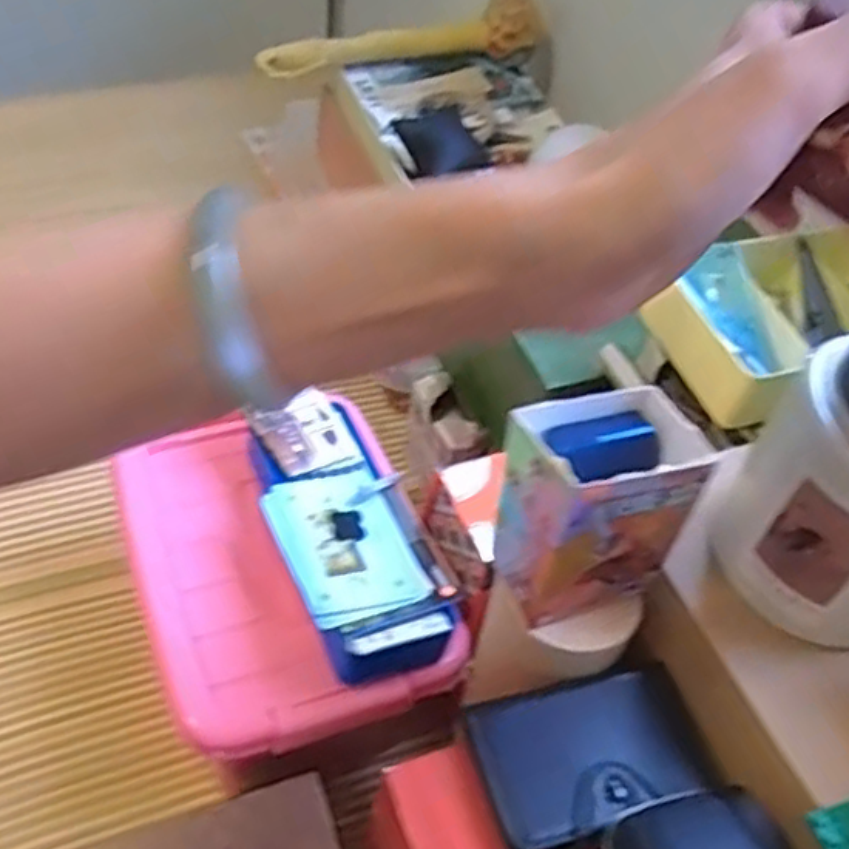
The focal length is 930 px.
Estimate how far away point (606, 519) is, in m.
0.41
